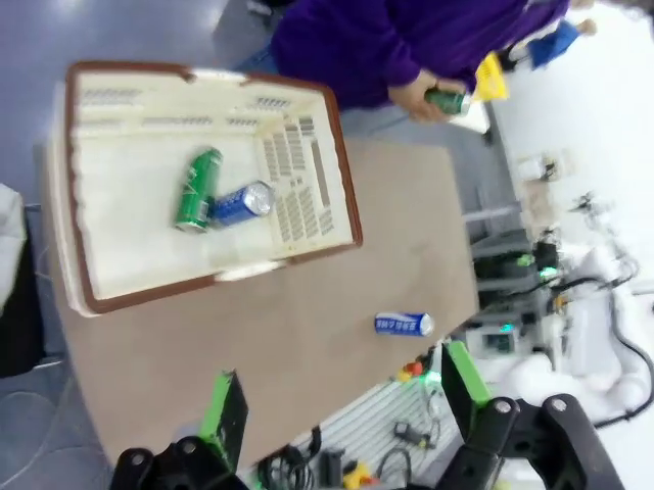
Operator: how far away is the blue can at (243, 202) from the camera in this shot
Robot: 493 mm, roughly.
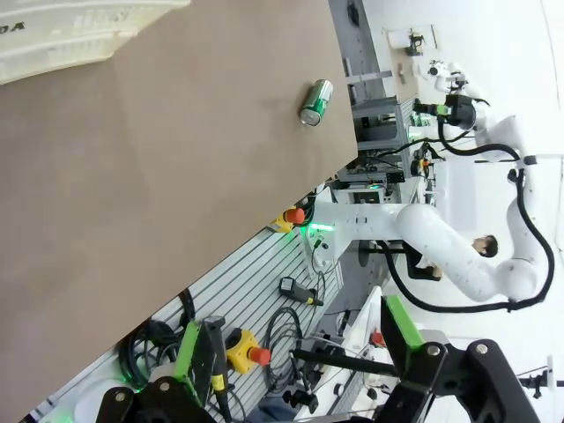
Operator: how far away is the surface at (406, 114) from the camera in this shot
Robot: 2233 mm, roughly.
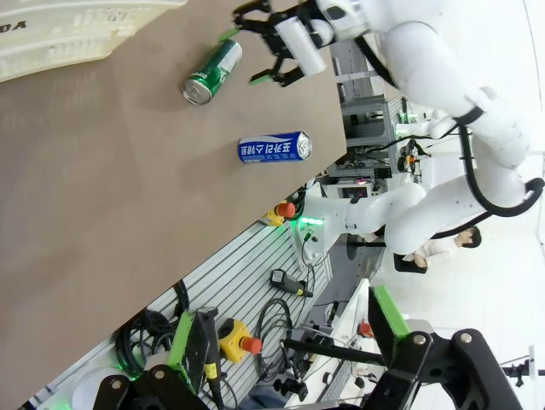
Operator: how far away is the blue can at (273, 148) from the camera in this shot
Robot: 536 mm, roughly.
